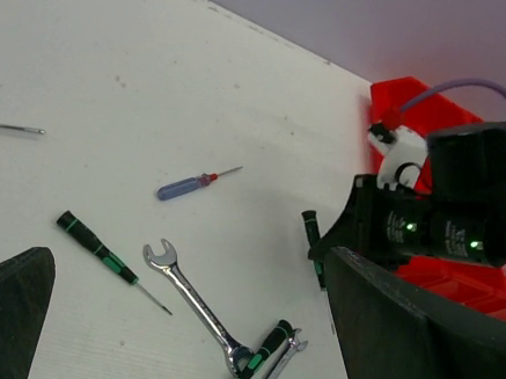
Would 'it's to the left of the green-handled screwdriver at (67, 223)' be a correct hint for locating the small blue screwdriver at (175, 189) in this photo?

No.

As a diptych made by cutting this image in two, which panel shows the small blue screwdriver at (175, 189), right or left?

Left.

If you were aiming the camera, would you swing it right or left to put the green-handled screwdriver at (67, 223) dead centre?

Left.

